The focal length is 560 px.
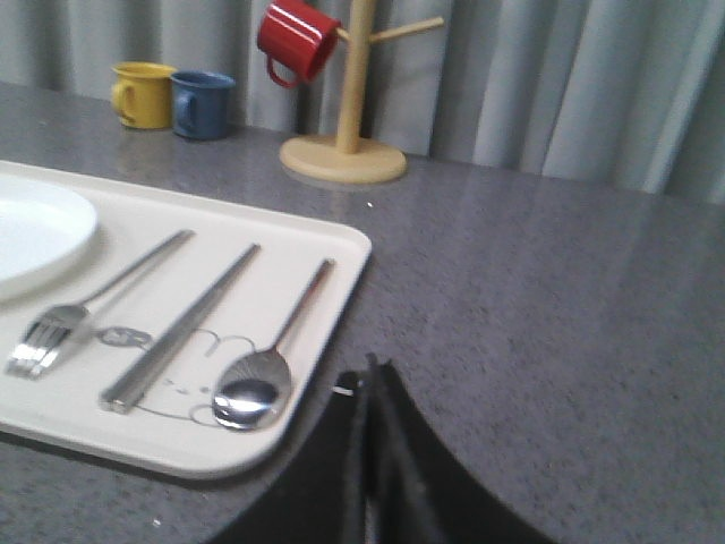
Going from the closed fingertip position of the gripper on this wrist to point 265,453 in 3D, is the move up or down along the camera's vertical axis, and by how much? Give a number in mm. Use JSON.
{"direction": "down", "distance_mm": 54}

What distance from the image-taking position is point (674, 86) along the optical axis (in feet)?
2.115

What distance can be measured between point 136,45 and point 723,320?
0.748 m

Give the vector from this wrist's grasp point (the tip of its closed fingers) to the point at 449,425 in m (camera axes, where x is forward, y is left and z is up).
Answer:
(0.172, -0.043, -0.054)

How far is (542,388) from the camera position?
324mm

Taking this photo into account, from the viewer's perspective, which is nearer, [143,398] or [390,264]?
[143,398]

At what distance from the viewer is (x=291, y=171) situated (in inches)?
23.99

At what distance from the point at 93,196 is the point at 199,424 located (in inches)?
11.60

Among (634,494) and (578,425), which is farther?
(578,425)

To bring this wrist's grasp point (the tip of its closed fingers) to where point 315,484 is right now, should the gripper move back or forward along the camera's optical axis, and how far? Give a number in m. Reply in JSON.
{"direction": "back", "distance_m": 0.043}

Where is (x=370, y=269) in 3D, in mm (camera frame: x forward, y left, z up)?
(432, -9, -8)

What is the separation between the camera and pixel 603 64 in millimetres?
646

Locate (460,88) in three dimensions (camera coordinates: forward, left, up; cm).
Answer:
(70.9, -12.9, 21.5)

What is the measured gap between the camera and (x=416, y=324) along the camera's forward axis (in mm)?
370

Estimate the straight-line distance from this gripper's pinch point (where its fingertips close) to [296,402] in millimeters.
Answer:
166

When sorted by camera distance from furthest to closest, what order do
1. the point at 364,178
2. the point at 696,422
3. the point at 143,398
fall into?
1. the point at 364,178
2. the point at 696,422
3. the point at 143,398

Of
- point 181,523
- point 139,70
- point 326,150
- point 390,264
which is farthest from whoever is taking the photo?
point 139,70

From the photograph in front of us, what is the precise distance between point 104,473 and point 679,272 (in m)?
0.464

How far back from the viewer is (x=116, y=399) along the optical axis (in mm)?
274

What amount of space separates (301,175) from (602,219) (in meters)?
0.318

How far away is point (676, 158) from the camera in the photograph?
0.692 meters

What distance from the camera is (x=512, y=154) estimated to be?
28.64 inches

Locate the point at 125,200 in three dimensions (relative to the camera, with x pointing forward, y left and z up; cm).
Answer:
(48.6, 20.3, 5.1)

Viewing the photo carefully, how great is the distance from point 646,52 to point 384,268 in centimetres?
44.1

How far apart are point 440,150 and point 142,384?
0.548 meters

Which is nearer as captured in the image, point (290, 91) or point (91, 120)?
point (91, 120)

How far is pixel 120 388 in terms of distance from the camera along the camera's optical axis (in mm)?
281
